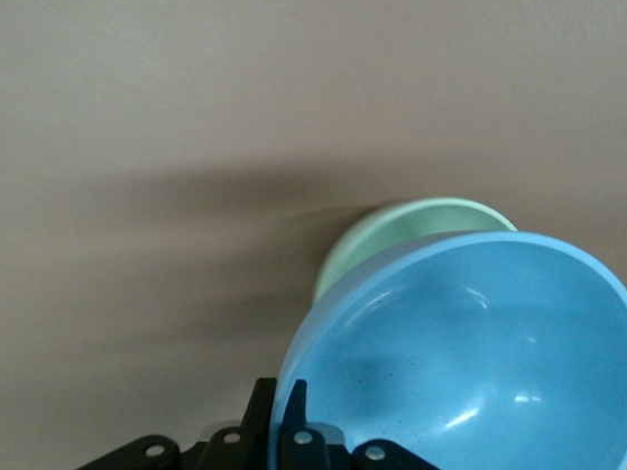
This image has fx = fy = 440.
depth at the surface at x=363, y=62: 0.25 m
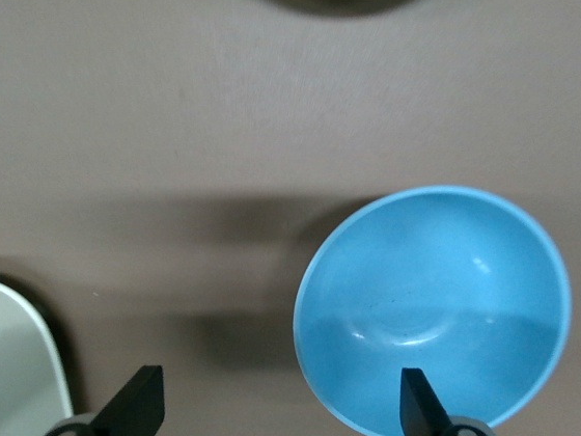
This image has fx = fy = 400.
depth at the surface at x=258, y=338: 0.25 m
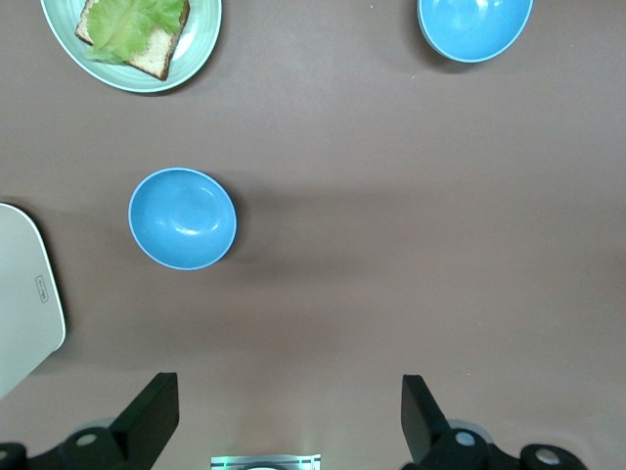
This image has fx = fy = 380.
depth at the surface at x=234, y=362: 0.62 m
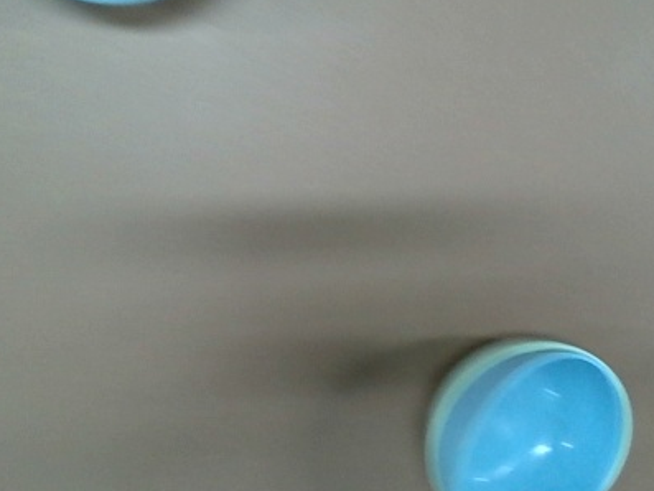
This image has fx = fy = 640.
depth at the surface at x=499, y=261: 0.42 m
